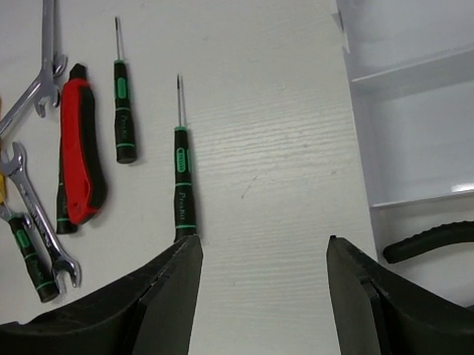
Q: Is it false that the red-handled cutter sits left of the photo's centre?
A: No.
Q: Stitching this image onto the right end of a panorama, would the red-handled cutter sit nearer the stitch line than the far edge?
A: Yes.
